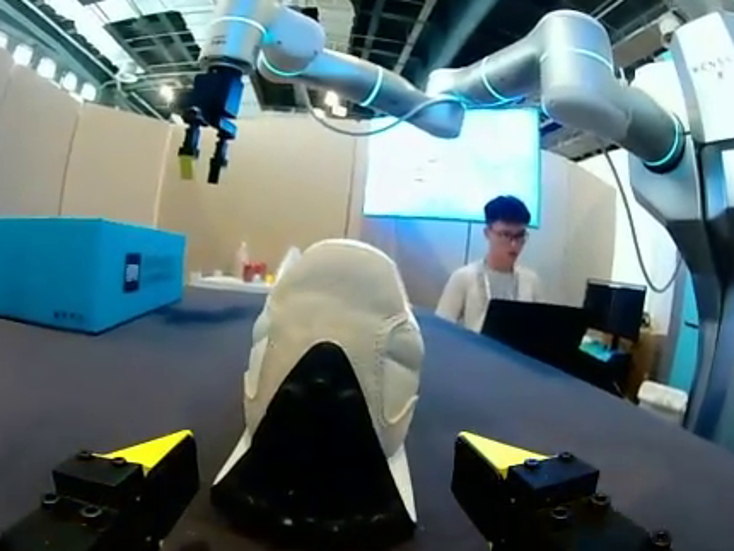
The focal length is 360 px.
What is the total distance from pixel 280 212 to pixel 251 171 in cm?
37.5

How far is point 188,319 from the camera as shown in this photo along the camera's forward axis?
52.0 cm

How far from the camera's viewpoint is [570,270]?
2344 millimetres

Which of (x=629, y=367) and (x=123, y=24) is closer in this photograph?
(x=629, y=367)

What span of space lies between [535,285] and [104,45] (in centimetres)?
654.3

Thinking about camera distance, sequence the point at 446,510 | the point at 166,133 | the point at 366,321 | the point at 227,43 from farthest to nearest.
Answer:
the point at 166,133, the point at 227,43, the point at 446,510, the point at 366,321

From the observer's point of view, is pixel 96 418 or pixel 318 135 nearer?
pixel 96 418

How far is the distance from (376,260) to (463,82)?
0.713 meters

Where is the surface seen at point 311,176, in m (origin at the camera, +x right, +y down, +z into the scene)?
(-0.366, -0.676, 2.373)

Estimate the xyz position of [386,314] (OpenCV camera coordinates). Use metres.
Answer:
(0.007, 0.014, 0.128)

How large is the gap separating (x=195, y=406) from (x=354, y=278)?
0.594 ft

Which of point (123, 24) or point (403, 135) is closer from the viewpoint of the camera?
point (403, 135)

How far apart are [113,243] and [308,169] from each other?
2118 millimetres

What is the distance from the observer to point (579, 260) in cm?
237.6

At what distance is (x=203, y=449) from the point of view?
0.573ft

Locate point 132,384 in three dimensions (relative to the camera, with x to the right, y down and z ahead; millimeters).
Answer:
(-189, 87, 238)

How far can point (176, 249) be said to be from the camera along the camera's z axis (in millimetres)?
637

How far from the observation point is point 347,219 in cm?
240.0

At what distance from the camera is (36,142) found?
1426mm

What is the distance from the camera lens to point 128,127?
2.067 metres

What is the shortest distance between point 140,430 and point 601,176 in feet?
12.121

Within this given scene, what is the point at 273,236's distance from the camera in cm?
234.8

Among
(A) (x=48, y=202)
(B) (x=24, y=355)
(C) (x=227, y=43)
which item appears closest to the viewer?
(B) (x=24, y=355)
